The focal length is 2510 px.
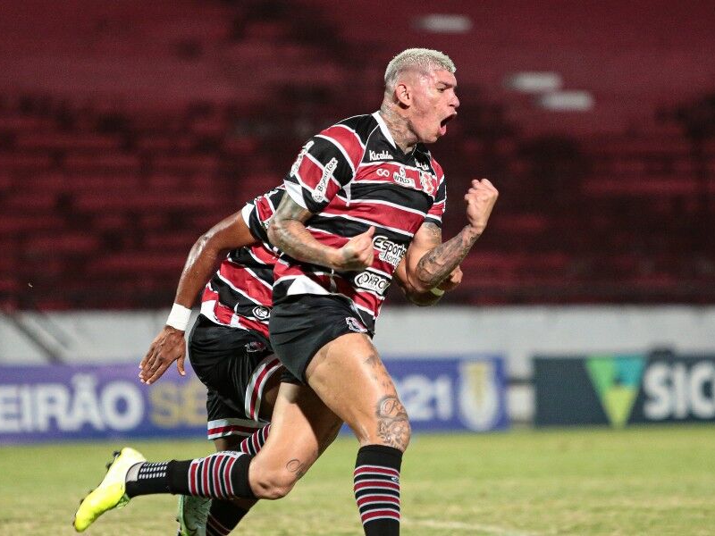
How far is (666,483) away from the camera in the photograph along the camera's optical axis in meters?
17.2

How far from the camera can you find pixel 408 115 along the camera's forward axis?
8.92m

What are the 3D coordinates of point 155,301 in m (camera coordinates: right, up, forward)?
(-2.46, -0.41, 30.65)

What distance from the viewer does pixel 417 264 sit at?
371 inches

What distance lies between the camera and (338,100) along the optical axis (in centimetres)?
3782

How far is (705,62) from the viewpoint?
137 ft

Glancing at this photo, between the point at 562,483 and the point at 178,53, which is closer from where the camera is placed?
the point at 562,483

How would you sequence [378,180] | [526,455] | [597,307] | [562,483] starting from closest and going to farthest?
1. [378,180]
2. [562,483]
3. [526,455]
4. [597,307]

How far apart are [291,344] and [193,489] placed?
684mm

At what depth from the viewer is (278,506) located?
1517 centimetres

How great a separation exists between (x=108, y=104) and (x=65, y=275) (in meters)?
4.27

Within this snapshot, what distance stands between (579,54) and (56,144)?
10229 millimetres

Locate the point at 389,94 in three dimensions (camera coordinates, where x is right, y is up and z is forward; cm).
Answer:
(11, 62, 902)

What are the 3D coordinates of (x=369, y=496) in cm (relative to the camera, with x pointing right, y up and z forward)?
(4, -74, 816)

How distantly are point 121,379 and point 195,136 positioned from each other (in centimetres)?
982

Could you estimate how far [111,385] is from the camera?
88.0ft

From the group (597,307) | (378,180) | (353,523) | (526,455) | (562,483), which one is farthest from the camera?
(597,307)

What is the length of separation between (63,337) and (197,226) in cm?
425

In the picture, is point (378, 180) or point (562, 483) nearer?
point (378, 180)

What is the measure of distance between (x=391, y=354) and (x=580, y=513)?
17551mm

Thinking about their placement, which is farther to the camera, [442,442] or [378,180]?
[442,442]

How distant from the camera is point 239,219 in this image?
9844mm

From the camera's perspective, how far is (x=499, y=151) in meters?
38.2
